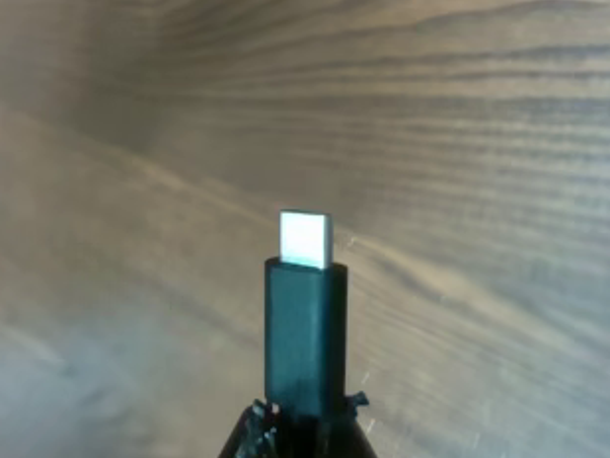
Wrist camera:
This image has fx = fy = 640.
**Please identify which of the spot at 510,257 and the spot at 295,113 is nearest the camera.**
the spot at 510,257

**Straight-line distance, the spot at 328,344 to the spot at 383,30?**
25 centimetres

**Need to know if the spot at 328,344 is further from the camera than the spot at 425,389. True or false?**
false

**How far back from the lens is the spot at 79,263?**
46 centimetres

**Please report the distance between the lens and the spot at 383,30.**
30 centimetres

**How far back from the lens is the spot at 383,38?**
30 centimetres

**how far is it the spot at 510,257 to the spot at 295,113**
14 centimetres

